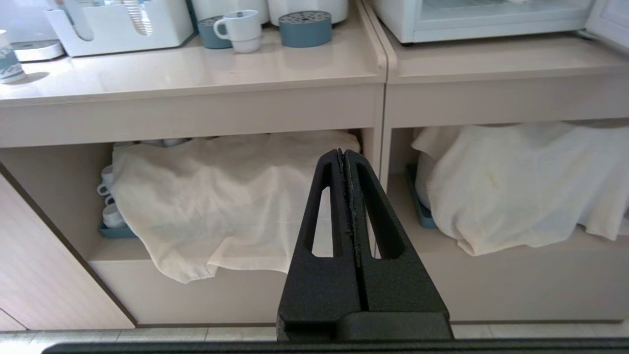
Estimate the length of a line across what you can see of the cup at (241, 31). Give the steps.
True size ≈ 9.3 cm
Edge pixels: (217, 36), (261, 28)
Size in pixels = sqrt((261 - 217)^2 + (36 - 28)^2) = 45 px
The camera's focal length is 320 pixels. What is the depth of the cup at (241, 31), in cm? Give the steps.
Depth = focal length * true size / size in pixels = 320 * 9.3 / 45 = 66.1 cm
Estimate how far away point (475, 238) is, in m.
0.818
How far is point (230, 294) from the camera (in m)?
0.970
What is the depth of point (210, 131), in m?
0.613
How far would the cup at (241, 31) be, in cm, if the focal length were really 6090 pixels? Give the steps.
Depth = focal length * true size / size in pixels = 6090 * 9.3 / 45 = 1258.6 cm
